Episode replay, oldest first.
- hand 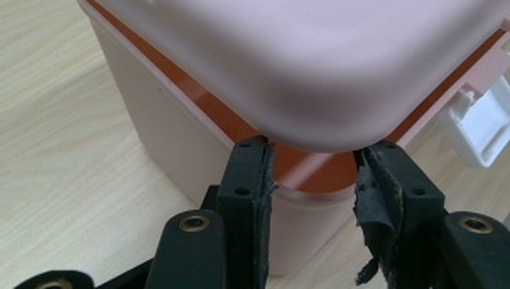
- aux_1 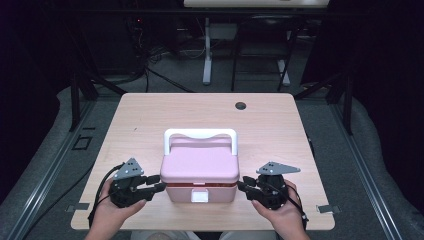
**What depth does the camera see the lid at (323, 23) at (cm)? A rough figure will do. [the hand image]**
Approx. 8 cm

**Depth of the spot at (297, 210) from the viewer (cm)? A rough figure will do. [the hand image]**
Approx. 11 cm

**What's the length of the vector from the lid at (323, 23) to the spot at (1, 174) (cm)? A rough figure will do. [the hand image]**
Approx. 25 cm

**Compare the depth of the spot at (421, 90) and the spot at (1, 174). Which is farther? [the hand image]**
The spot at (1, 174)

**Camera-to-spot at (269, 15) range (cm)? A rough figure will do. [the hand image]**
Approx. 9 cm

